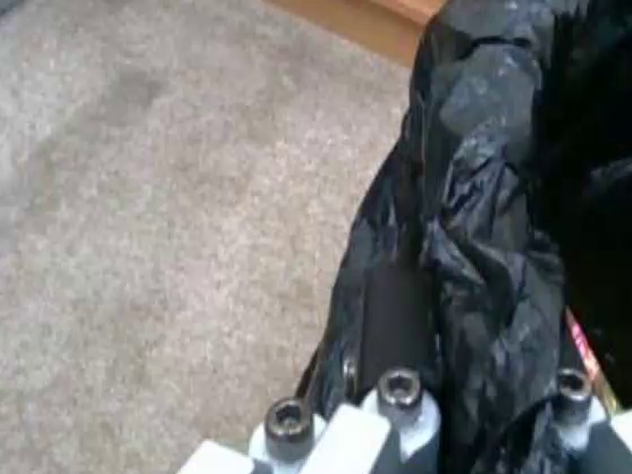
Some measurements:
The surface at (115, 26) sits 27 inches from the camera.
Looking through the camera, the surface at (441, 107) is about 5 inches away.
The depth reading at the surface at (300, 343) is 18 inches.
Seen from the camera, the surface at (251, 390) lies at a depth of 17 inches.
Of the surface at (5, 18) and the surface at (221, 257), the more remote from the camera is the surface at (5, 18).
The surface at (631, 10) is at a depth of 6 inches.
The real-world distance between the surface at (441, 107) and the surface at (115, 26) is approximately 24 inches.
